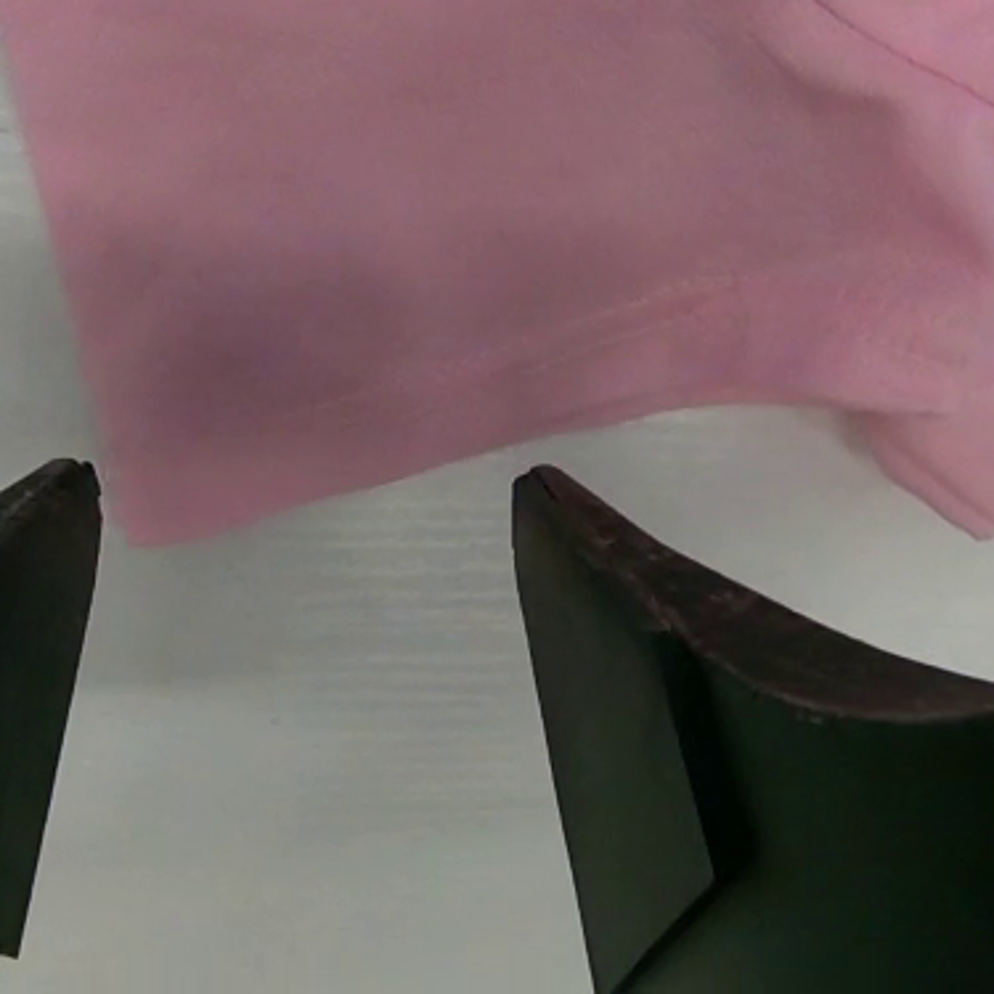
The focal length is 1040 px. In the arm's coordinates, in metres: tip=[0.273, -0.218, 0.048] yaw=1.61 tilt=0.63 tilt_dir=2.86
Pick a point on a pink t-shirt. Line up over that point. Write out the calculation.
Pink t-shirt: at (502, 80)
Spot straight below the gripper: (272, 413)
Gap right in the image: about 0.036 m
Gap up in the image: about 0.056 m
Image right, in the arm's axes = (cos(yaw), sin(yaw)) = (cos(1.61), sin(1.61)) = (-0.039, 0.999)
Image up, in the arm's axes = (-sin(yaw), cos(yaw)) = (-0.999, -0.039)
Move = gap right * image right + gap up * image up = 0.036 * (-0.039, 0.999) + 0.056 * (-0.999, -0.039) = (-0.057, 0.034) m
New position = tip + move = (0.273, -0.218) + (-0.057, 0.034) = (0.216, -0.184) m
Length of the move = sqrt((-0.057)^2 + 0.034^2) = 0.066 m
Already lined up (within 0.02 m)? 0.066 >= 0.02, so no
